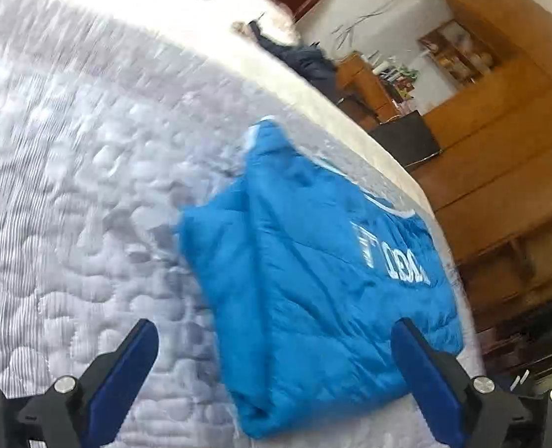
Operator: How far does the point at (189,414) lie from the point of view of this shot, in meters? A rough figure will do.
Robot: Approximately 0.18 m.
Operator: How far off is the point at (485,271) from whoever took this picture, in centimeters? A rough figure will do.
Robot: Approximately 171 cm.
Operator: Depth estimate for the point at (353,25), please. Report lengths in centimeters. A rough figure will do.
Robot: Approximately 251 cm.
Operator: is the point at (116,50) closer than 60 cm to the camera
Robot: Yes.
